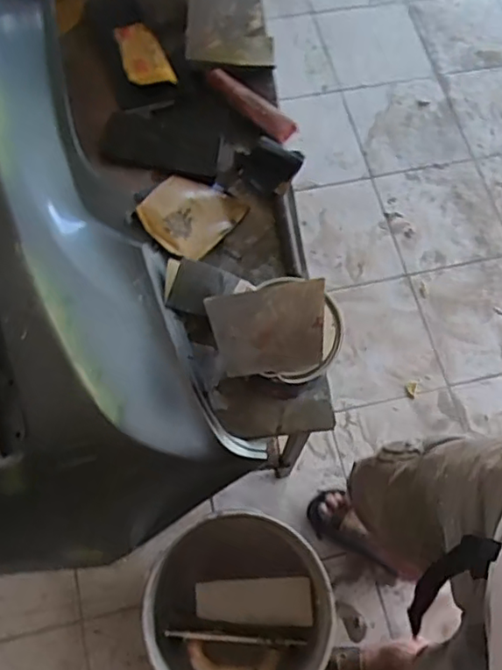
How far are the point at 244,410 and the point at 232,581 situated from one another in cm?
40.1

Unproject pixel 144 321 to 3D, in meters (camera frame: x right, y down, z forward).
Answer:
(-0.129, -0.016, 0.740)

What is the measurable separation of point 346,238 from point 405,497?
883 millimetres

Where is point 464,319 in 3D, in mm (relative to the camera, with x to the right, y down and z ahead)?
(513, -37, 1470)

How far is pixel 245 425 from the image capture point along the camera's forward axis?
76.8cm

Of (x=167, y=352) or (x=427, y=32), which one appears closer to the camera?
(x=167, y=352)

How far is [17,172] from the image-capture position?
0.743 m

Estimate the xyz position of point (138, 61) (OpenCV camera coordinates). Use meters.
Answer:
(-0.167, -0.406, 0.912)

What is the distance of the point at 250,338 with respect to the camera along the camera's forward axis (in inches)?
28.29

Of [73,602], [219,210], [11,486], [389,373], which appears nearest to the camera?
[11,486]

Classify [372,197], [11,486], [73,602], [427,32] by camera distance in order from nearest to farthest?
[11,486], [73,602], [372,197], [427,32]

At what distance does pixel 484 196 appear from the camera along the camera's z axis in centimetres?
160.7

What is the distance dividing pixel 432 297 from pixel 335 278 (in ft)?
0.780

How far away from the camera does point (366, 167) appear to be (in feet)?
5.367

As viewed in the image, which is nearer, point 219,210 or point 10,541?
point 10,541

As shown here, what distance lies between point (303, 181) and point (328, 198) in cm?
9.0

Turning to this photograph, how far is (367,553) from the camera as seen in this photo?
4.086 feet

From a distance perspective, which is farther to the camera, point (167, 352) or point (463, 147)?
point (463, 147)

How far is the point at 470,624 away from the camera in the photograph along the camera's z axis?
1.889ft

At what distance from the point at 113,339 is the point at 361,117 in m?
1.242

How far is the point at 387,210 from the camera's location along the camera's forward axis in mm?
1575

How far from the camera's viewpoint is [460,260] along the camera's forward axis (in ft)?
4.999

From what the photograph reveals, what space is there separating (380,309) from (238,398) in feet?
2.512
